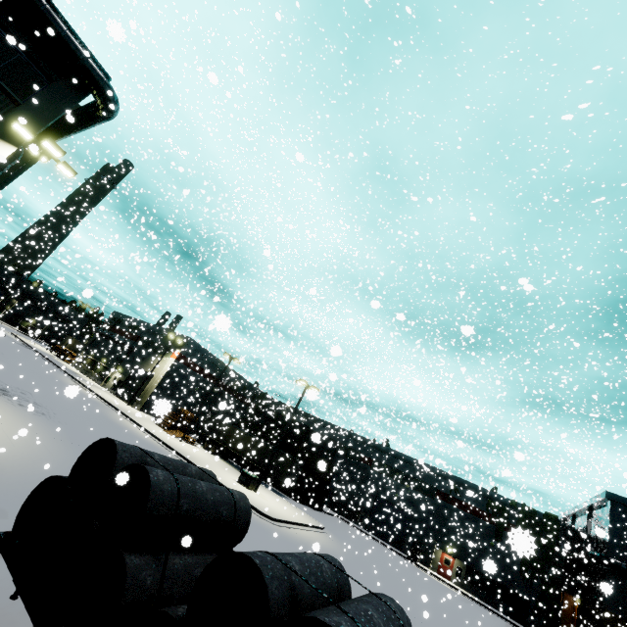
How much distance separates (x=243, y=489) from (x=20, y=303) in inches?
2988

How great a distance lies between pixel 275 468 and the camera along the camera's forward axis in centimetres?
3506

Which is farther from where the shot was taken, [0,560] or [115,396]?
[115,396]

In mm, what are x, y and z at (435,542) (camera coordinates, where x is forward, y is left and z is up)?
(37875, -14736, -27637)

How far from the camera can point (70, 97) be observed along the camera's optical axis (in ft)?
46.9

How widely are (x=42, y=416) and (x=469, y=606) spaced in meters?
37.1

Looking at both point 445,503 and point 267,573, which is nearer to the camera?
point 267,573

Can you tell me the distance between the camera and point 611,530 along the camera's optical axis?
32875 mm

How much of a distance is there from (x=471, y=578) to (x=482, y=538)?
425 cm

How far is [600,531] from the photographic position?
662 centimetres

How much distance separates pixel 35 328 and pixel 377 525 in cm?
8151

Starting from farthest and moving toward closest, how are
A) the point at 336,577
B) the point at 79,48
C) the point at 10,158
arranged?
the point at 10,158
the point at 79,48
the point at 336,577

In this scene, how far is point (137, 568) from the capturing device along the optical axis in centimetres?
343

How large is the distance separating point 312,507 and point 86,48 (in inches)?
1700

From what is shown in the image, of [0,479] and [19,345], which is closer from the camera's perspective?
[0,479]

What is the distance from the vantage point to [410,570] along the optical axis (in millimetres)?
30734

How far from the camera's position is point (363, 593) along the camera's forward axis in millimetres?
15945

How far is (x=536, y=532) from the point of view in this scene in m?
35.0

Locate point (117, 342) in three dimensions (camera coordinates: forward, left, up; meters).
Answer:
(48.19, 30.19, -4.44)

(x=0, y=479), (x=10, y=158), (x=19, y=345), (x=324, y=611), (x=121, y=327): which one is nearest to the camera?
(x=324, y=611)

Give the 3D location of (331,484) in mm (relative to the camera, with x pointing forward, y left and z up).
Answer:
(46688, -2699, -25459)

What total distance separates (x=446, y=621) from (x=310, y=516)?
1264 centimetres

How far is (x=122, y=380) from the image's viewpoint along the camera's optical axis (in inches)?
1738
